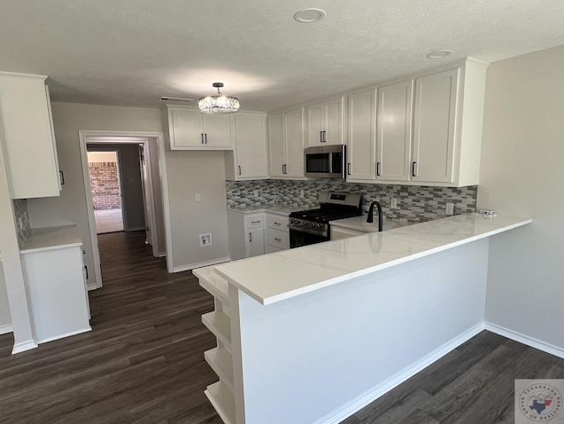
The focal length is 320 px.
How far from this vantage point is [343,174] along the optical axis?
368 centimetres

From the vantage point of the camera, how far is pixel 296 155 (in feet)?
14.4

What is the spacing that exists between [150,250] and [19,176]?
3.63m

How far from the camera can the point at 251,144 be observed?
15.8 feet

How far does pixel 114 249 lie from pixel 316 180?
432cm

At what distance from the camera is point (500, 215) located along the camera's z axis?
2744mm

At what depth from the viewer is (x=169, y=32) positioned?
185 centimetres

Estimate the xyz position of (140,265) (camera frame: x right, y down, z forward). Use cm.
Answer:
(-229, 86, 524)

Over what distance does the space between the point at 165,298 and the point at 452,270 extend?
310 centimetres

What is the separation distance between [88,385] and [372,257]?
2238mm

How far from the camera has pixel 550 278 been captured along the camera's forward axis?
8.35 feet

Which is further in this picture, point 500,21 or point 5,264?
point 5,264

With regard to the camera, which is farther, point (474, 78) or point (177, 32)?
point (474, 78)

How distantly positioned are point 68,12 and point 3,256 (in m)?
2.16

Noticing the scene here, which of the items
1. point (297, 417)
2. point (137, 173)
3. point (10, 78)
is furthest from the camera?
point (137, 173)

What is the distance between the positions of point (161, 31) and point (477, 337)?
3.37 metres

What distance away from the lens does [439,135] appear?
274 cm

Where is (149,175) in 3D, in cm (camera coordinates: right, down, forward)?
(-232, -64, 567)

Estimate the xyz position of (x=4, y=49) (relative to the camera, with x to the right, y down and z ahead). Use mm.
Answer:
(-1756, -1029, 2058)

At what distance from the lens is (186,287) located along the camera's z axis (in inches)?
165

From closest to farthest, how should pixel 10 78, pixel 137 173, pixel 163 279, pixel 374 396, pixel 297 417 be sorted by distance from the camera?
pixel 297 417 < pixel 374 396 < pixel 10 78 < pixel 163 279 < pixel 137 173

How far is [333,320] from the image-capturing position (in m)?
1.87

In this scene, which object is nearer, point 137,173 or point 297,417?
point 297,417
